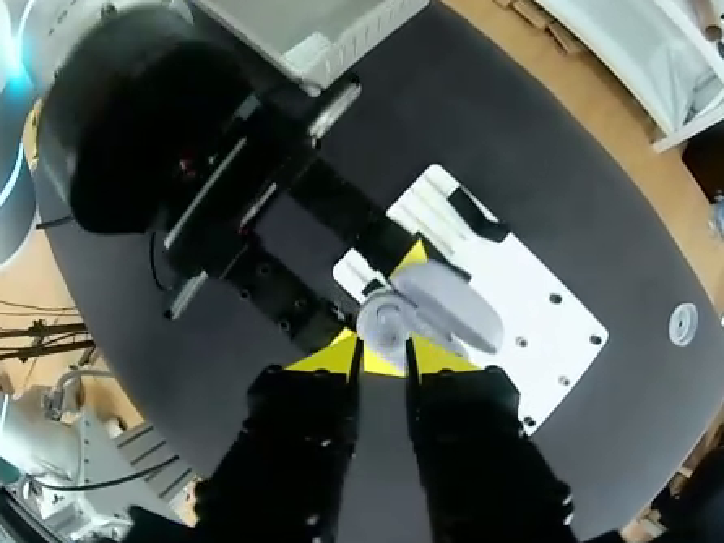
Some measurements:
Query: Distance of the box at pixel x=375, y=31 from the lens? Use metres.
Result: ~0.319 m
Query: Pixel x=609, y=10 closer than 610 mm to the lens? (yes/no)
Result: no
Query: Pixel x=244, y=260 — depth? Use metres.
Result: ~0.133 m
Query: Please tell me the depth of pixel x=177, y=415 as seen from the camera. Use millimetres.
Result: ~363 mm
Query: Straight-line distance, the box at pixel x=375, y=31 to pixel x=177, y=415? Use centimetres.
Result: ~52.2 cm
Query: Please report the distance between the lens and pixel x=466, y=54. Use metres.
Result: ~0.349 m
